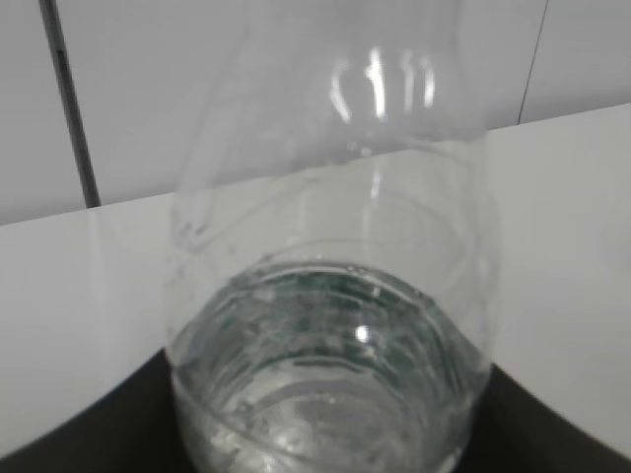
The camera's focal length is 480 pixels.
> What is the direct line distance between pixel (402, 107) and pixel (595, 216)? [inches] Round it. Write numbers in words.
Seven inches
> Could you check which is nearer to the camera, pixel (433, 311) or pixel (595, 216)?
Pixel (433, 311)
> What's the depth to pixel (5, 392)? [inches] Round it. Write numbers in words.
Seven inches
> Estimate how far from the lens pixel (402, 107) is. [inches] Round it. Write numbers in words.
Seventeen inches
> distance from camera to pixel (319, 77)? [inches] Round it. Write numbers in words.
Fourteen inches
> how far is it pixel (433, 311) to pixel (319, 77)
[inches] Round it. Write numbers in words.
Eight inches
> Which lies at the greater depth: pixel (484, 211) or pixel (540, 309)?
Pixel (484, 211)
